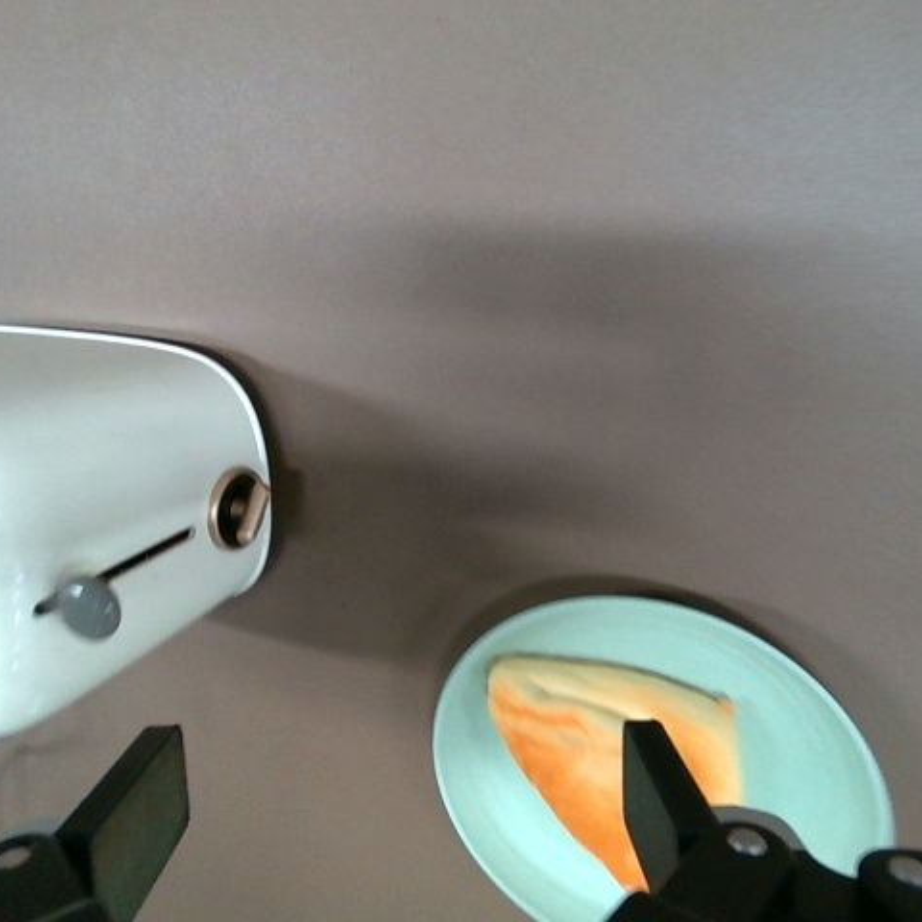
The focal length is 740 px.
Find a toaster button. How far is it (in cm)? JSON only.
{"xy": [89, 609], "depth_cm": 24.3}
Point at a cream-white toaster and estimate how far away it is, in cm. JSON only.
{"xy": [27, 521], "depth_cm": 24.9}
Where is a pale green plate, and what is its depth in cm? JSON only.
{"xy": [498, 769], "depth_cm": 37.9}
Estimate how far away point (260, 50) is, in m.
0.323
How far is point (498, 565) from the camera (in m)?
0.351
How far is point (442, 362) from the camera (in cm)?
33.3
